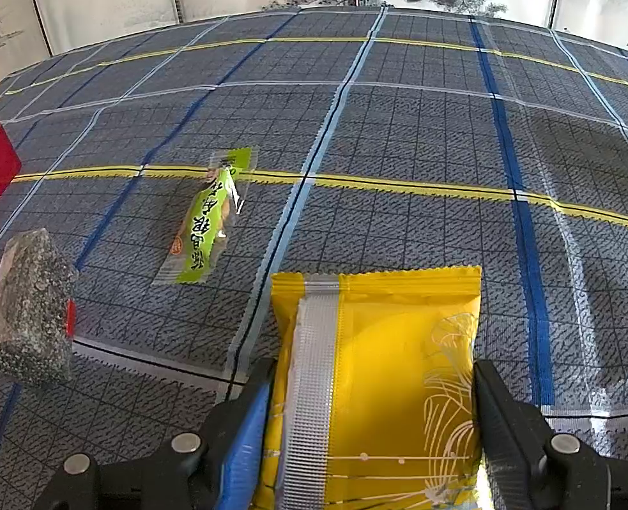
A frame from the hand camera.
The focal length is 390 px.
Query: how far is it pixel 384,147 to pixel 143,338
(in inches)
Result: That's roughly 5.9 in.
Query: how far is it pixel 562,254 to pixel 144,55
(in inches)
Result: That's roughly 17.8 in.
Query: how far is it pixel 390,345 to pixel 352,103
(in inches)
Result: That's roughly 7.1 in.
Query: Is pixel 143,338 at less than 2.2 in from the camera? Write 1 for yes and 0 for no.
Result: 0
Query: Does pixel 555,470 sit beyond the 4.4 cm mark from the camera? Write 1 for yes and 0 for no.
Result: 1
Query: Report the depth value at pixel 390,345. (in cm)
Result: 10.7 cm, roughly.
